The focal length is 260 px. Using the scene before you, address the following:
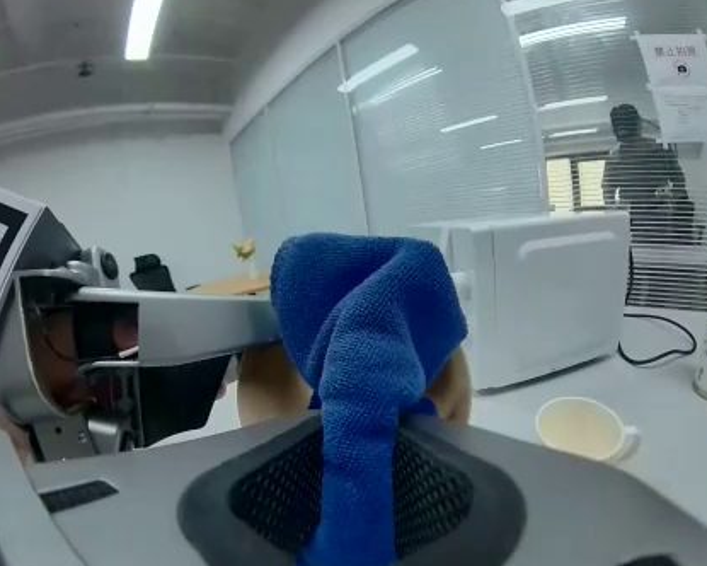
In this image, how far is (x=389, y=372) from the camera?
80mm

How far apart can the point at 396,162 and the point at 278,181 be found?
1.353 meters

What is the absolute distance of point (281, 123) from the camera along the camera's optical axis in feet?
6.813

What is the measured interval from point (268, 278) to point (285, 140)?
4.177 feet

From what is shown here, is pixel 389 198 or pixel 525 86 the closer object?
pixel 525 86

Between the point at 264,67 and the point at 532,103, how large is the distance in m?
2.420

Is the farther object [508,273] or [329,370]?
[508,273]

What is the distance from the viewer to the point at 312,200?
2040 millimetres

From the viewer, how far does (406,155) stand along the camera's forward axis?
135.9cm

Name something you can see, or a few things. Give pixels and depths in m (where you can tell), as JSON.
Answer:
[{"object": "brown bowl", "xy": [266, 384]}, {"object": "blue cloth", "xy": [360, 338], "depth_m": 0.082}]

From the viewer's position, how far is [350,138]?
63.04 inches

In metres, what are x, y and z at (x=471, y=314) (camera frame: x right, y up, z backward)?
(0.158, -0.043, -0.329)

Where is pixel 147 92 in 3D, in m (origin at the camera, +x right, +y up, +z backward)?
(-2.394, 2.194, -2.116)

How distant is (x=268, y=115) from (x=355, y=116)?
120.9 cm

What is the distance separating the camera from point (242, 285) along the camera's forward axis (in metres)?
1.731

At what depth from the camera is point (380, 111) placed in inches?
54.48

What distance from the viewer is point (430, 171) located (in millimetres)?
1287

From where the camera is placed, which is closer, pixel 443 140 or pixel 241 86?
pixel 443 140
